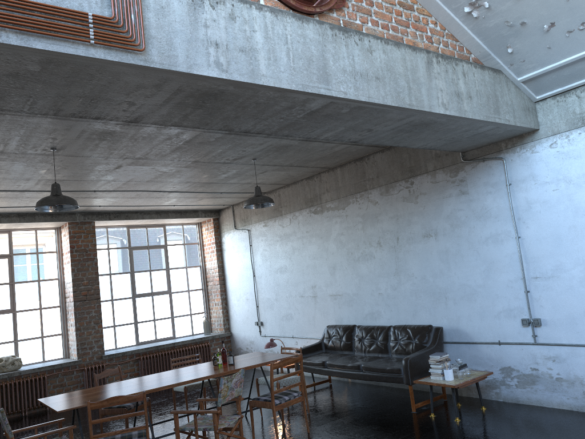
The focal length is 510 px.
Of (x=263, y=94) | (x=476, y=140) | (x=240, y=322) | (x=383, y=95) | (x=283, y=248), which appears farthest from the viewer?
(x=240, y=322)

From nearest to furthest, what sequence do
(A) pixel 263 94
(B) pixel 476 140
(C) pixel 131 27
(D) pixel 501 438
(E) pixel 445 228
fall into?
(C) pixel 131 27
(A) pixel 263 94
(D) pixel 501 438
(B) pixel 476 140
(E) pixel 445 228

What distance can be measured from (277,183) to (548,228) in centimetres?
540

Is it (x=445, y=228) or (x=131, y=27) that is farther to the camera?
(x=445, y=228)

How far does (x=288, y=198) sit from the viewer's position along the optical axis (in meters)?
10.5

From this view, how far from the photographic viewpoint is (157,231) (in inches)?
501

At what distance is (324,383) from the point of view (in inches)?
363

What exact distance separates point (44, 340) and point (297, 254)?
5742 mm

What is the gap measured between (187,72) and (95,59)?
60 cm

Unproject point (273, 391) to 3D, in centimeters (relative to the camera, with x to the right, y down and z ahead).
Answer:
(-22, 208, 613)

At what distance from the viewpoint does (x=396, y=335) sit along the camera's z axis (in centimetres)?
777

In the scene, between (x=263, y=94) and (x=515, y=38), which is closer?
(x=263, y=94)

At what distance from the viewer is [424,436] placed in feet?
18.9

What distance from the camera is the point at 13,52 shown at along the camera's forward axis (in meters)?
2.90

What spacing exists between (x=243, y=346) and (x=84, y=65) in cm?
981

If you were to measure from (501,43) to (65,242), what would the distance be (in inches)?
367

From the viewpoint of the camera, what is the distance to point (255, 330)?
11.7m

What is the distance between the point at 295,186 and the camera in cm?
1032

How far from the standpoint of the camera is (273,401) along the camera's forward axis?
6106mm

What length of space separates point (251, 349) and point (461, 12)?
28.7 feet

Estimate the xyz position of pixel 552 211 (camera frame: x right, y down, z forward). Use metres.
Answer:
(3.19, -0.10, 6.20)

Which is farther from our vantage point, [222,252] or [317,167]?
[222,252]

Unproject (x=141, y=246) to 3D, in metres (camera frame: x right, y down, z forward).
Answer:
(-3.69, 0.65, 12.42)
